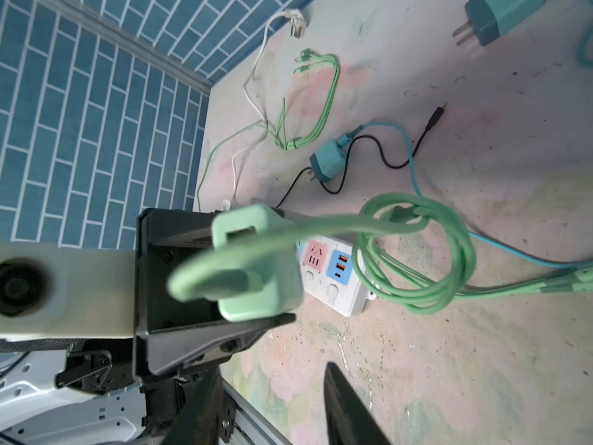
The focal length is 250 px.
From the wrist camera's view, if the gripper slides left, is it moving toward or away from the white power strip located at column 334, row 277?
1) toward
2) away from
2) away from
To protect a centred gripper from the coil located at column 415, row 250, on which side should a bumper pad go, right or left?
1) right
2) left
1) right
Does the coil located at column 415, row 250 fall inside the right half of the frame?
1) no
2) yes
2) yes
